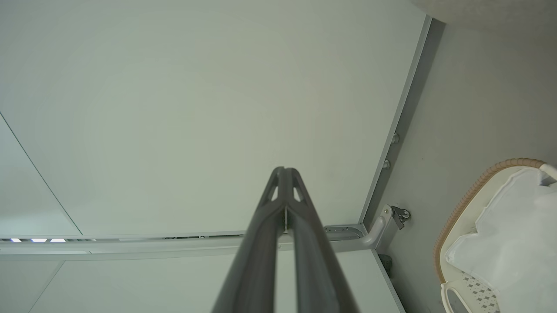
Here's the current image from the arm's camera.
Nearer to camera: the point at (437, 254), or the point at (146, 57)?
point at (437, 254)
Which is the closer of the two, the point at (109, 191) or the point at (463, 51)?
point at (463, 51)
Work out how far the point at (429, 58) is from the camera's viewpoint. [cm] A rough figure will do. Digits only.
62
Which has more distance from the camera: the point at (229, 200) or the point at (340, 224)?
point at (340, 224)
Tell me how far it is between the point at (340, 224) and the point at (109, 191). [cm] A rough figure will do. Digits only.
91
What's the as-the-crow-flies distance from the point at (429, 58) to the point at (463, 51) in cm? A rough figure will do. Digits only.
12
